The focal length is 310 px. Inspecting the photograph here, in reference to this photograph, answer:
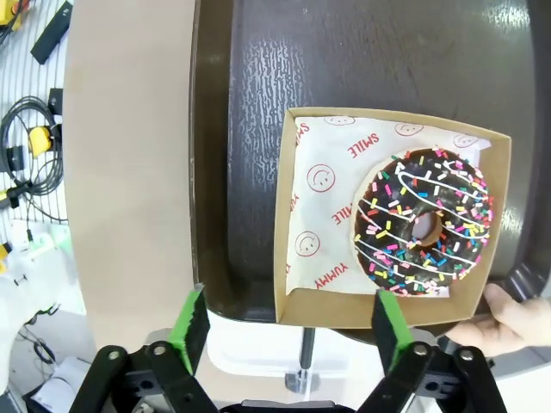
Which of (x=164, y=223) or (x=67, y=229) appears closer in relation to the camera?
(x=164, y=223)

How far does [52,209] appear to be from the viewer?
0.60 metres

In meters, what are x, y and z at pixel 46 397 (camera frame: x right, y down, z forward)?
(-1.385, 1.090, 1.231)

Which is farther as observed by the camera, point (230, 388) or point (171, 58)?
point (230, 388)

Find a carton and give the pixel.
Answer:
[331, 306]

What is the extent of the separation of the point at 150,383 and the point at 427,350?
0.09 m

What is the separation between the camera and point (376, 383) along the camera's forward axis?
1.683 ft

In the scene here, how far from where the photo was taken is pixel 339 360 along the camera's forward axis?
0.49 m

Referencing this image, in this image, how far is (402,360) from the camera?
0.283ft

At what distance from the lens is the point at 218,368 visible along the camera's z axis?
0.51 m

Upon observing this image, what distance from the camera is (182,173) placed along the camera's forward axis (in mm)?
421

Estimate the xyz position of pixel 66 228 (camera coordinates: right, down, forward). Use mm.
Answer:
(-491, 35, 603)

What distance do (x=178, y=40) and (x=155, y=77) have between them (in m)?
0.06

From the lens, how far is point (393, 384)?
0.08 meters

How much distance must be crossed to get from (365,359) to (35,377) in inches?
107.92

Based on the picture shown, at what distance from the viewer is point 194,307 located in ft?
0.40

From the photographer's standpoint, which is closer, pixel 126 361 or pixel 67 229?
pixel 126 361

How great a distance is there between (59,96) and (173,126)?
36.3 centimetres
